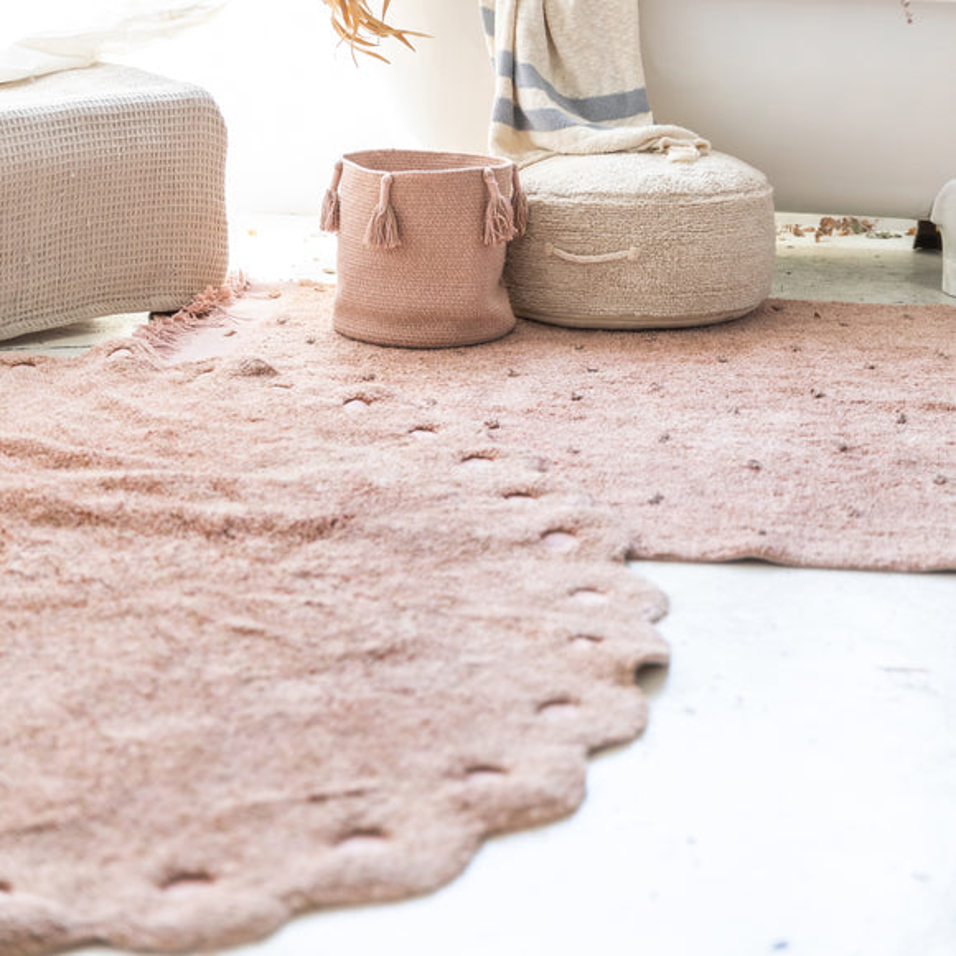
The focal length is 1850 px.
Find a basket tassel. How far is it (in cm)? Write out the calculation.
Location: (496, 213)
Edges: (490, 168), (501, 244)
Size in pixels = √((501 - 490)² + (244 - 168)²) = 77 px
True size ≈ 12.4 cm
Depth = focal length × true size / size in pixels = 1850 × 12.4 / 77 = 297.9 cm
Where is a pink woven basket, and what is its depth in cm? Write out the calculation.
Location: (422, 246)
Edges: (419, 346), (426, 152)
Size in pixels = √((426 - 419)² + (346 - 152)²) = 194 px
True size ≈ 31.6 cm
Depth = focal length × true size / size in pixels = 1850 × 31.6 / 194 = 301.3 cm
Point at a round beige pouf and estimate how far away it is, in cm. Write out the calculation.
Location: (643, 239)
Edges: (508, 253), (772, 233)
Size in pixels = √((772 - 508)² + (253 - 233)²) = 265 px
True size ≈ 44.4 cm
Depth = focal length × true size / size in pixels = 1850 × 44.4 / 265 = 310.0 cm
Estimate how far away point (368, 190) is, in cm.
298.3
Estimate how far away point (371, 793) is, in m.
1.943
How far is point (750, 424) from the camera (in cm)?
273.7
